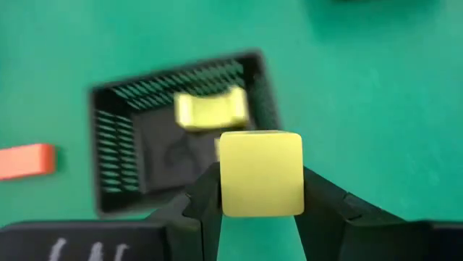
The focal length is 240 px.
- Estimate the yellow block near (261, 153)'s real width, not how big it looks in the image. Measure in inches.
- I'd estimate 1.1in.
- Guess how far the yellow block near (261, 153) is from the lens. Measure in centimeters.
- I'd say 8.3cm.
